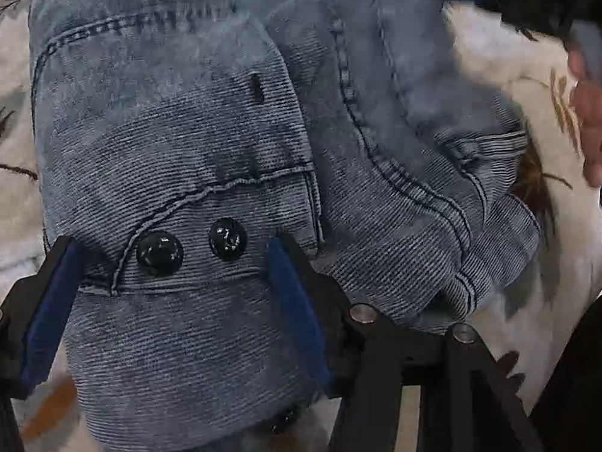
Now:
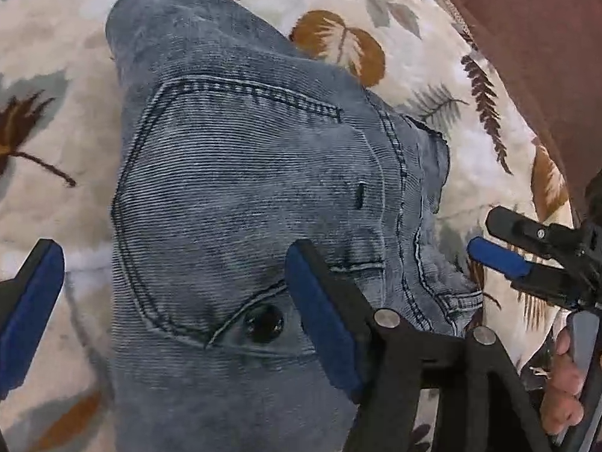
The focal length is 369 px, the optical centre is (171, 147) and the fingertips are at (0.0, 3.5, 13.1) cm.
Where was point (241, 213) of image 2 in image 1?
[107, 142]
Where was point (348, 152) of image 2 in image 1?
[235, 46]
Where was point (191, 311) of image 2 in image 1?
[90, 254]
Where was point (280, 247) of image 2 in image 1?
[157, 166]
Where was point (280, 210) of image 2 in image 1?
[152, 127]
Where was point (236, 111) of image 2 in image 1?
[96, 50]
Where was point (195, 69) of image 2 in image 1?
[58, 30]
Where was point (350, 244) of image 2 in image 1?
[257, 148]
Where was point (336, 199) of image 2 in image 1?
[224, 99]
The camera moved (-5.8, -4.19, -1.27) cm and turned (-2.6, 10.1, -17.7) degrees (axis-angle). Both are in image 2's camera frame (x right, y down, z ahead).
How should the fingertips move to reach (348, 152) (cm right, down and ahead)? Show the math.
Same point in image 1: (235, 46)
Lens distortion: too large to triangulate
Depth by eye: about 16.0 cm
Right of the camera: about 8.4 cm
Down from the camera: about 0.2 cm
From the fingertips = (right, down, depth) - fingertips = (8.4, 0.2, 16.0) - (0.0, 3.5, 13.1) = (8.4, -3.3, 2.9) cm
Between the fingers? no
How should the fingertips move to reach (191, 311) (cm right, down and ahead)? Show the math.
Same point in image 1: (90, 254)
Lens distortion: small
Without the rotation = (90, 254) rotated by (2.6, -10.1, 17.7) degrees = (-8, 201)
Disparity in x = -8 - 191 = -199 px
Pixels from centre = -8 - 171 = -179 px
Depth = (focal length * move right - pixels from centre * move ahead) / disparity = (369 * (-5.8) - (-179) * (-1.27)) / (-199) = (-2140.2 - 227.33) / (-199) = -2367.53 / (-199) = 11.9 cm
Right of the camera: about 0.7 cm
Down from the camera: about 5.7 cm
From the fingertips = (right, down, depth) - fingertips = (0.7, 5.7, 11.9) - (0.0, 3.5, 13.1) = (0.7, 2.2, -1.2) cm
Between the fingers? maybe
